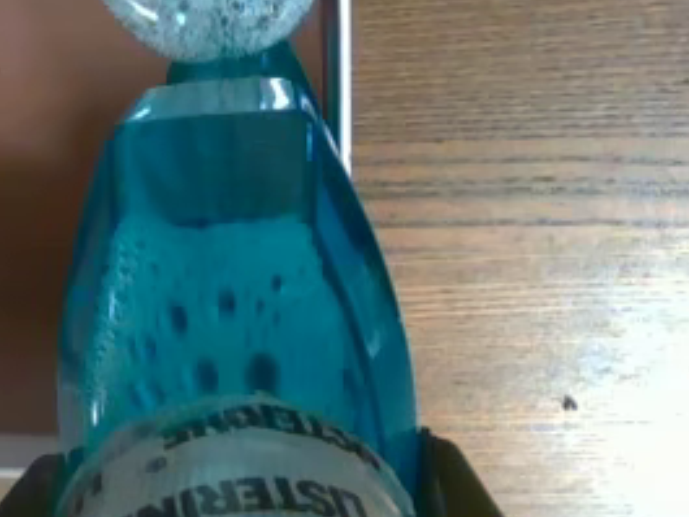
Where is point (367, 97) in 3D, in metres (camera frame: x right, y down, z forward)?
(0.006, -0.048, 0.251)

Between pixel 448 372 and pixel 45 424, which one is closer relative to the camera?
pixel 45 424

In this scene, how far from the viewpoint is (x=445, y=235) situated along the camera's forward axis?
0.272 meters

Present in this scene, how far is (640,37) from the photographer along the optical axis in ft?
0.817

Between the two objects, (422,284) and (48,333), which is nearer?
(48,333)

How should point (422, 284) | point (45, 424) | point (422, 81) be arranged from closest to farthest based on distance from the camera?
point (45, 424), point (422, 81), point (422, 284)

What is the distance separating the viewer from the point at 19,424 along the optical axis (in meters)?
0.205

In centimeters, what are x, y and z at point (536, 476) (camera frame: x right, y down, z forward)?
(6.4, 7.4, 31.3)

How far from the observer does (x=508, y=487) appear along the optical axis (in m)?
0.314

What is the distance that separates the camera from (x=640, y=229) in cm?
27.5

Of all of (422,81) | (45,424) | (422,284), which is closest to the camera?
(45,424)

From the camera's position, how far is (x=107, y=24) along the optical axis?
0.772 ft

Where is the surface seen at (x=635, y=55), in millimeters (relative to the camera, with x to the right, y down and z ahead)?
(80, -58, 251)

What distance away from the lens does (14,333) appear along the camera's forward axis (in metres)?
0.252

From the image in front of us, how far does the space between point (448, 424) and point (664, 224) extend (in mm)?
94

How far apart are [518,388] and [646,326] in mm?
44

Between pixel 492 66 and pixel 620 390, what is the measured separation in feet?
0.390

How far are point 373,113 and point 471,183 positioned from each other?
0.037 metres

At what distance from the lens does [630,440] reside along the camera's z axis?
0.308m

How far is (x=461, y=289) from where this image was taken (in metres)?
0.280

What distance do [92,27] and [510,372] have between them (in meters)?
0.174

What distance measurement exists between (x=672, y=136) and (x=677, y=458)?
0.115m
